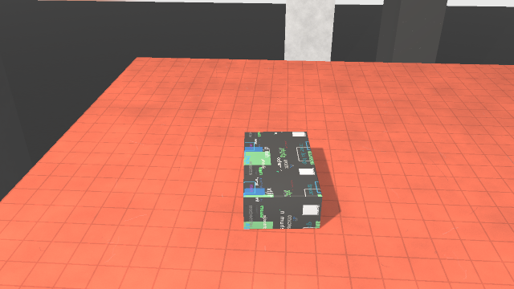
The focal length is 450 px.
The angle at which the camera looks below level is 29°.
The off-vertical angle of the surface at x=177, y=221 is 90°.
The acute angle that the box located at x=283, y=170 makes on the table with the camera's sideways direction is 89°.
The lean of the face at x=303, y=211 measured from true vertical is 0°.
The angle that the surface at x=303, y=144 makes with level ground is 0°.
